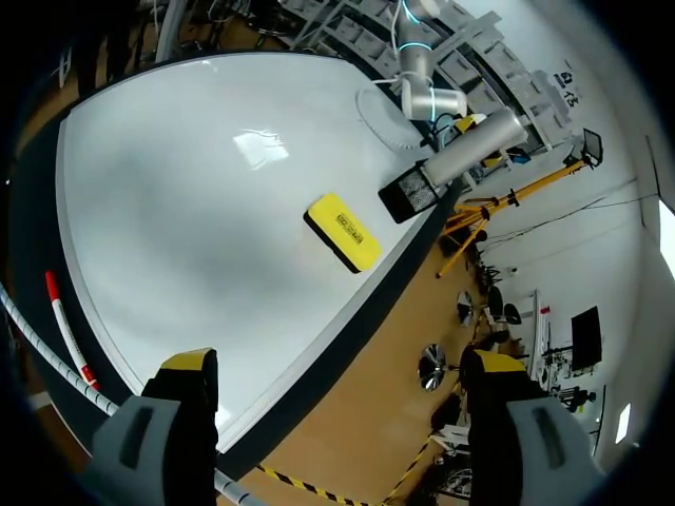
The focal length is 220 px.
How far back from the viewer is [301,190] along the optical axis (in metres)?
0.296

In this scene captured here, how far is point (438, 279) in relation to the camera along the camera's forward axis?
1.794 metres

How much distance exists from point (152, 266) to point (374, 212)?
330 millimetres

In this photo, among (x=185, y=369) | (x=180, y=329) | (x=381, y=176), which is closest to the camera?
(x=185, y=369)

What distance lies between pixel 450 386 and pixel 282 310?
77.09 inches

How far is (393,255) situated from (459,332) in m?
1.877

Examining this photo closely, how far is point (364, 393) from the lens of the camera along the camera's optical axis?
3.586 feet

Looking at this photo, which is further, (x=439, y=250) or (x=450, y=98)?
(x=439, y=250)

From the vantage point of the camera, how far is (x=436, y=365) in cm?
143.1

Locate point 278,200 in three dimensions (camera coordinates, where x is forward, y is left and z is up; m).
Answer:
(0.271, 0.082, 0.073)

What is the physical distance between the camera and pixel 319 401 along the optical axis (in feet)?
0.730

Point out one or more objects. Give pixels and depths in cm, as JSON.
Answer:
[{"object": "holder", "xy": [406, 194], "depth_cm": 35.9}, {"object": "eraser", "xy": [343, 233], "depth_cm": 28.0}]

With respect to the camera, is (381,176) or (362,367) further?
(362,367)

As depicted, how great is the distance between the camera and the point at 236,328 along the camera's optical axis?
19.9 cm

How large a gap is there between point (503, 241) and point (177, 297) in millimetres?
2886

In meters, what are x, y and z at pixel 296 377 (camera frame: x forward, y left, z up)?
(0.217, 0.051, -0.132)

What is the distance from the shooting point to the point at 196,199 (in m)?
0.209

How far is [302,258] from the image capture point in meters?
0.266
